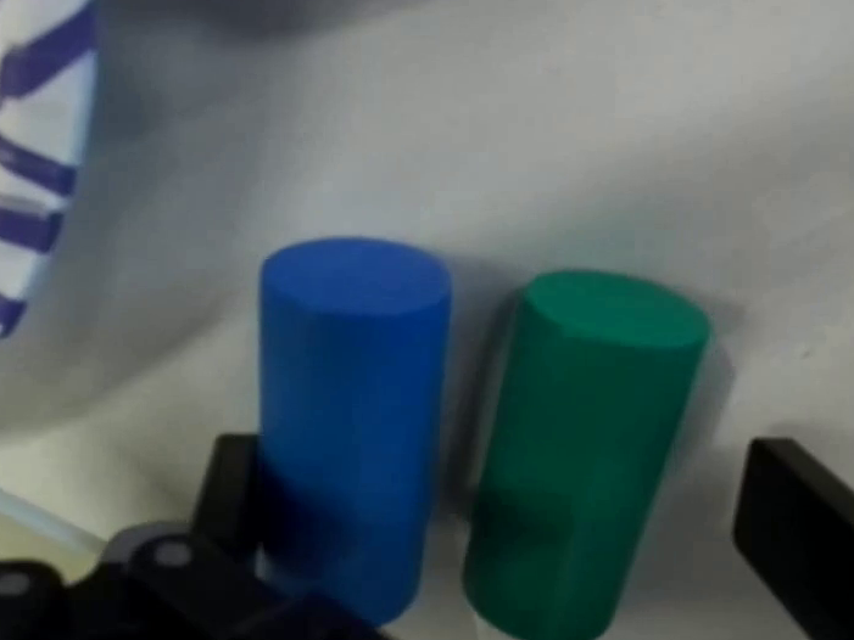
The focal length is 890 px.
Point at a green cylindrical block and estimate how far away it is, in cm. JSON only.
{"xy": [612, 335], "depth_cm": 13.6}
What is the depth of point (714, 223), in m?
0.149
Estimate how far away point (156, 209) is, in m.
0.146
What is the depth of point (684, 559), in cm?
18.7
